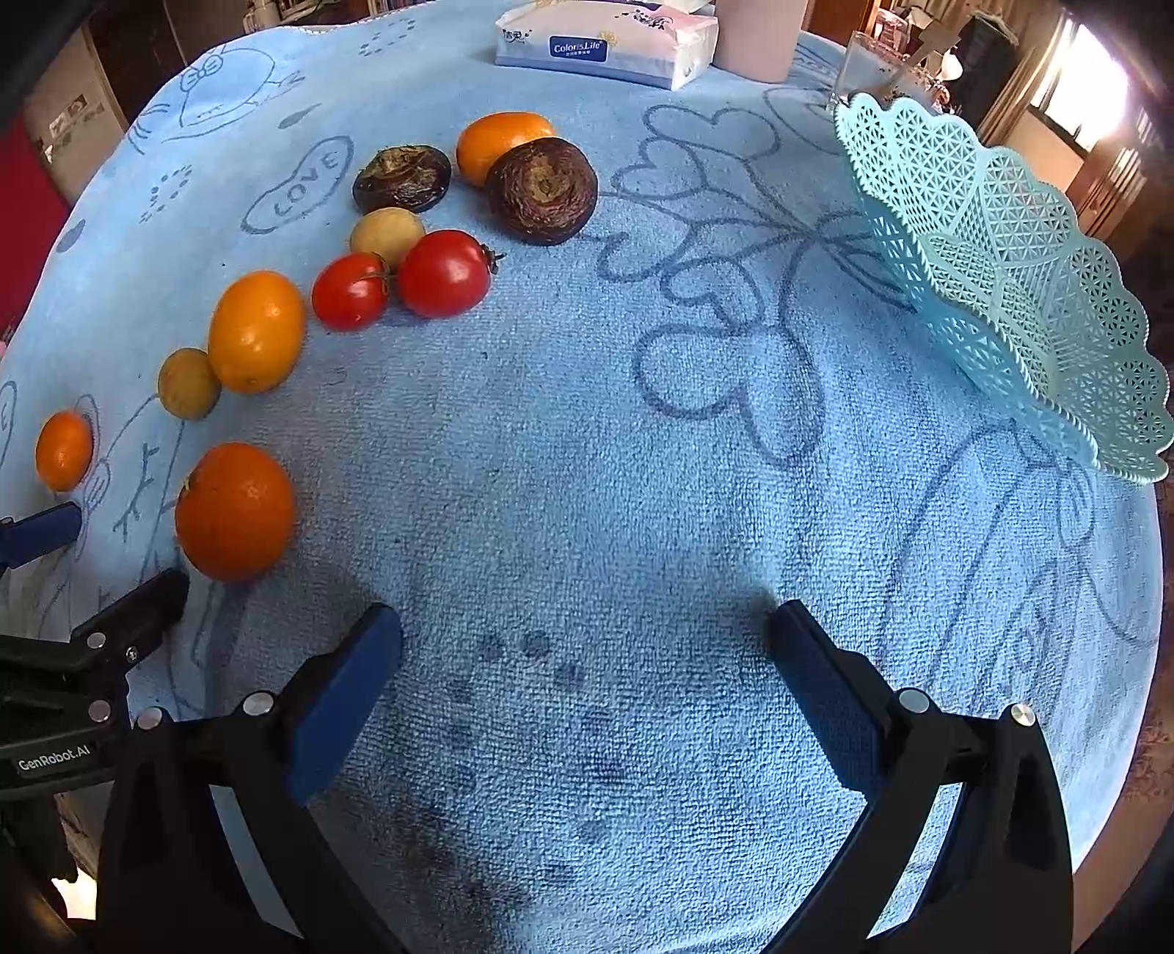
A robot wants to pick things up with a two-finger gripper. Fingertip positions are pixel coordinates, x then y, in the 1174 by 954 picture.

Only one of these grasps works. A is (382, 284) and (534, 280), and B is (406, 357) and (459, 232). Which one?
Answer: B

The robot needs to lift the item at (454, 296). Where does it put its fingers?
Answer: [[411, 346], [484, 240]]

